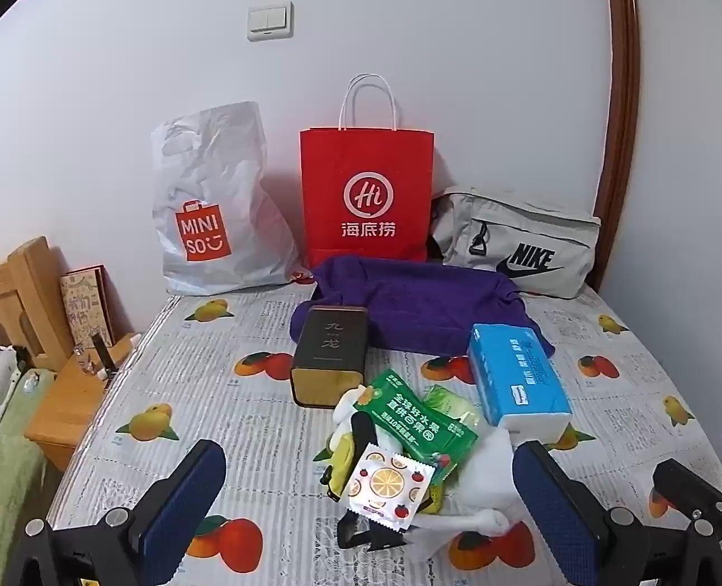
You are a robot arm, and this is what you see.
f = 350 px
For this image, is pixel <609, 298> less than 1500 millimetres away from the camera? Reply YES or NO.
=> YES.
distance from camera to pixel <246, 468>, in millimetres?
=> Pixel <246, 468> sits about 295 millimetres away.
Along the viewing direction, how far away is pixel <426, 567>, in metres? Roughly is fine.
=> 0.21 metres.
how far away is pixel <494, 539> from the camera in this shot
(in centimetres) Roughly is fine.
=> That's 23 centimetres.
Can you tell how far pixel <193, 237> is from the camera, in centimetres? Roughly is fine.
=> About 51 centimetres.
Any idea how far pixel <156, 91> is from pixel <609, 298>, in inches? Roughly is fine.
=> ~47 inches
